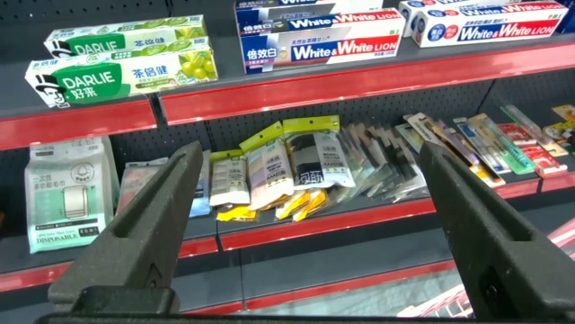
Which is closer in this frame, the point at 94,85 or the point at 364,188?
the point at 94,85

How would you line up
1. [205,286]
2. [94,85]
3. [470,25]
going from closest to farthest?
[94,85]
[470,25]
[205,286]

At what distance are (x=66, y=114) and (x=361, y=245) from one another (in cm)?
92.5

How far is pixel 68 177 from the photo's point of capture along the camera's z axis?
2.272ft

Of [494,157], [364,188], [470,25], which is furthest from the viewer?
[494,157]

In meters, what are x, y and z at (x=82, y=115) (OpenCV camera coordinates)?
(-0.267, -0.062, 0.389)

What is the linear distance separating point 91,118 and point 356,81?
36.2 centimetres

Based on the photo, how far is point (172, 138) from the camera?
2.610ft

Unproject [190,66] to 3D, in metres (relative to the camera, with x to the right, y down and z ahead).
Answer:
(-0.120, -0.123, 0.378)

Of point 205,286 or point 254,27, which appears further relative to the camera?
point 205,286

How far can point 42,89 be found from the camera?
362mm

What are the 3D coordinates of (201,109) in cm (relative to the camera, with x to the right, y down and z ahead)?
(-11.3, -7.2, 40.2)

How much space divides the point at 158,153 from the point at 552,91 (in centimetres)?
123.1

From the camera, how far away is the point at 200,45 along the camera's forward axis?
14.63 inches

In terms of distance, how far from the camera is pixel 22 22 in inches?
21.71

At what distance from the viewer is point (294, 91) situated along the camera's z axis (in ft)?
1.340

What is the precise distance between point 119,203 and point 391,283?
878 millimetres

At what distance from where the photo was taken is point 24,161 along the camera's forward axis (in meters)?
0.757

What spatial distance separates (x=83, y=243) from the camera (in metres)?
0.697

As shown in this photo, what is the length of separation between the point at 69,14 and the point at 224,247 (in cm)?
56.6

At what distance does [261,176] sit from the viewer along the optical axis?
0.734 metres

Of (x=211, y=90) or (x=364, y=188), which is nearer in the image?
(x=211, y=90)

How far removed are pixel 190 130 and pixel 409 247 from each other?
2.676 ft
